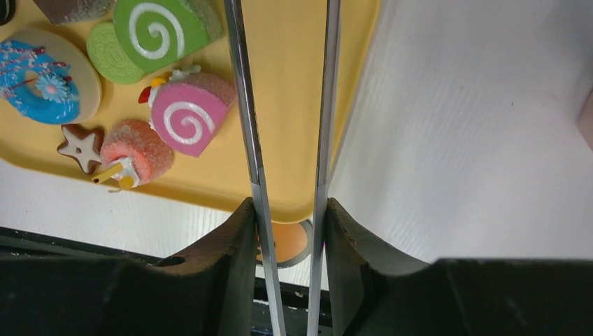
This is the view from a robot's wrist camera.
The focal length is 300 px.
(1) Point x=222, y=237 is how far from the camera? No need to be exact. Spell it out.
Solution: nine centimetres
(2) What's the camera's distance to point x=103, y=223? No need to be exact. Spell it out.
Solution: thirty-three centimetres
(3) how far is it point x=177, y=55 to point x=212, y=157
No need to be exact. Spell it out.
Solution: ten centimetres
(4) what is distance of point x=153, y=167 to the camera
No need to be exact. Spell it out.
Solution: twenty-five centimetres
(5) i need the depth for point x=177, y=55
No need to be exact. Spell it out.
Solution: nineteen centimetres
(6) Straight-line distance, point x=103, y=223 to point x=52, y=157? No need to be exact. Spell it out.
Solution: nine centimetres
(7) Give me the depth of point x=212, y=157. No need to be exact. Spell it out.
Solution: twenty-seven centimetres
